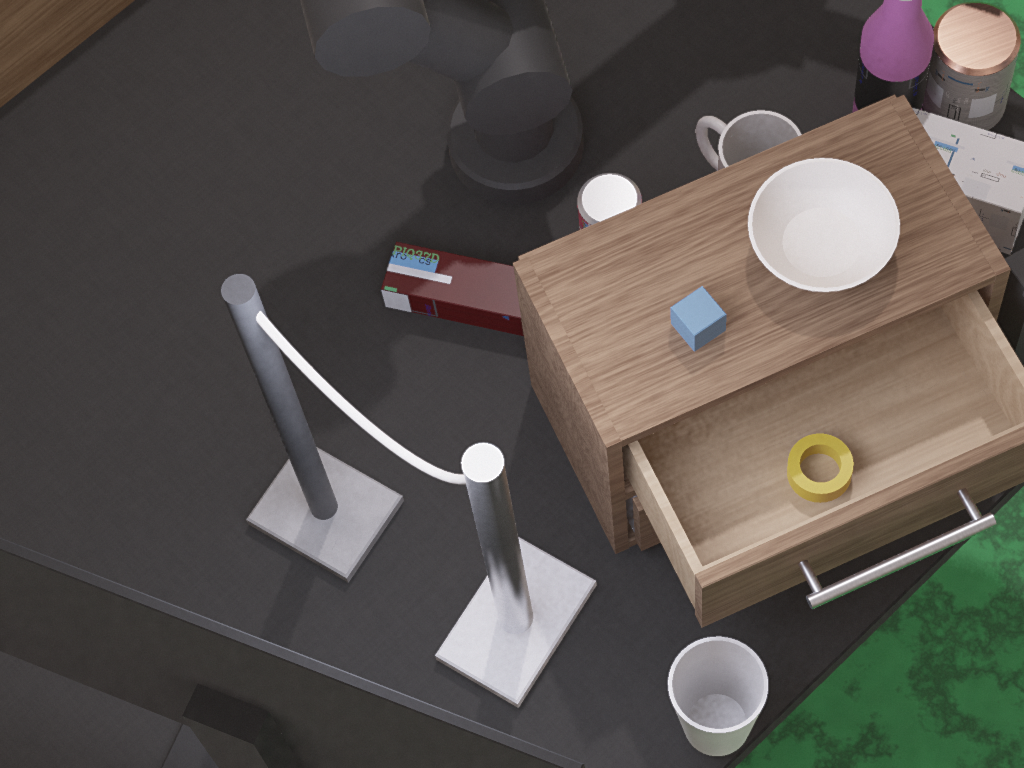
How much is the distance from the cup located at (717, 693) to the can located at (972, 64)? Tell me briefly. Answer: Around 1.9 feet.
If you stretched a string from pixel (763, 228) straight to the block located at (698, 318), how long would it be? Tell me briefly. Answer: ~0.3 feet
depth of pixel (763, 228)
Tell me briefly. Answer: Somewhere near 5.8 feet.
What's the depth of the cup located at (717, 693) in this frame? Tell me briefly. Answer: Maybe 6.2 feet.
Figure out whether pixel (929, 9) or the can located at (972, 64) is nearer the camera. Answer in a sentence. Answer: The can located at (972, 64) is in front.
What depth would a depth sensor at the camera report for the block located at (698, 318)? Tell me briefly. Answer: 5.7 feet from the camera.
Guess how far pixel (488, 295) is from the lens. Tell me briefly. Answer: Approximately 6.6 feet.
